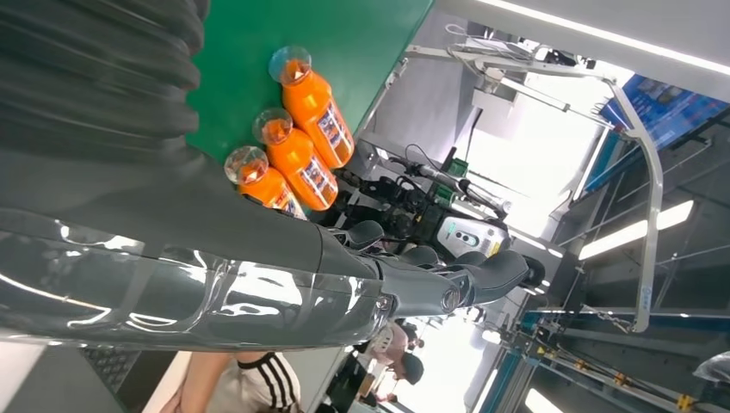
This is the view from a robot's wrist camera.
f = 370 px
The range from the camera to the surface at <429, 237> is 1.905 m.
